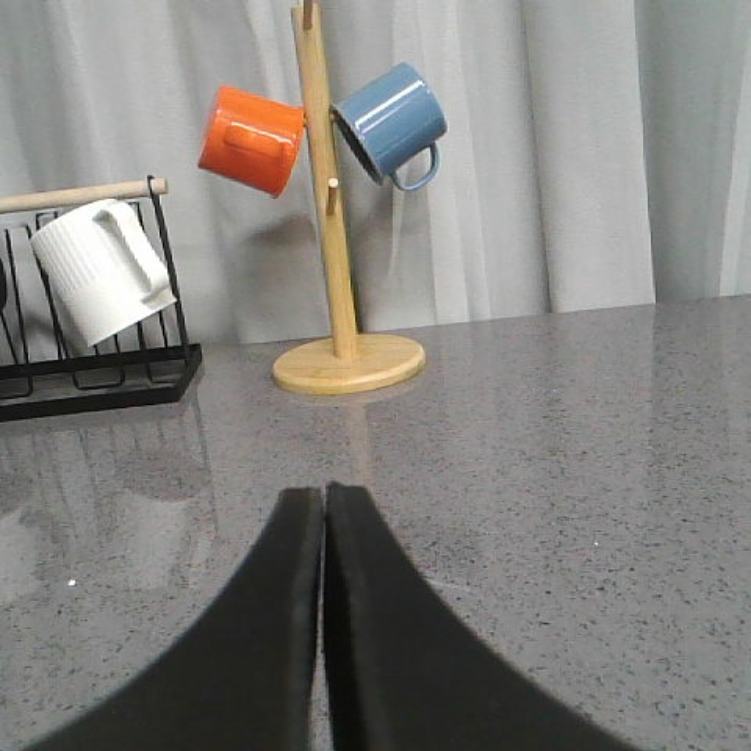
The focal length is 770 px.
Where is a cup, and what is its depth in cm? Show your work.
Pixel: (390, 121)
Edges: (358, 158), (439, 106)
Size in pixels = √((439 − 358)² + (158 − 106)²) = 96 px
Real size ≈ 7.3 cm
Distance from the camera = focal length × real size ÷ size in pixels = 770 × 7.3 ÷ 96 = 58.6 cm
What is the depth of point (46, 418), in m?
0.640
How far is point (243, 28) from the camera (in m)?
0.707
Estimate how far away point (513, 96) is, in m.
0.701
